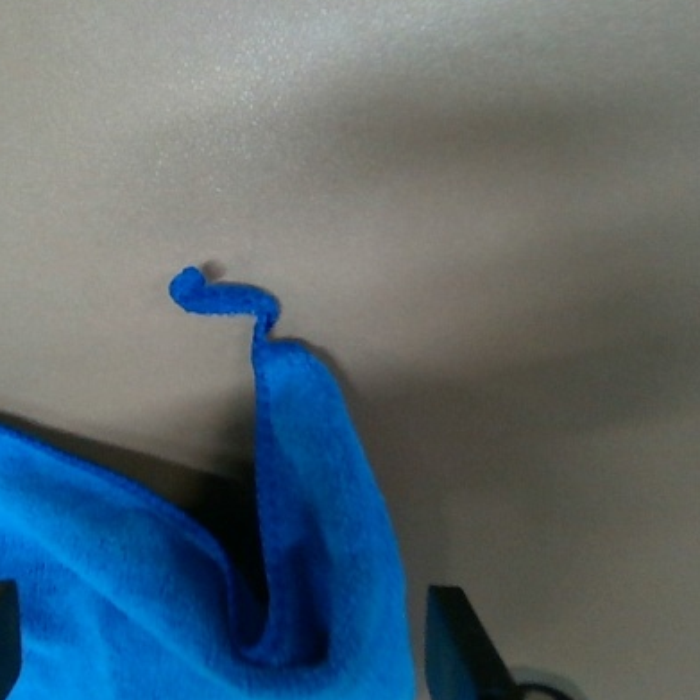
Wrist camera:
Quick one: depth of the blue cloth at x=160, y=668?
About 22.0 centimeters

How far laterally do the gripper fingers have to travel to be aligned with the blue cloth at x=160, y=668?
Left: 2.5 centimeters

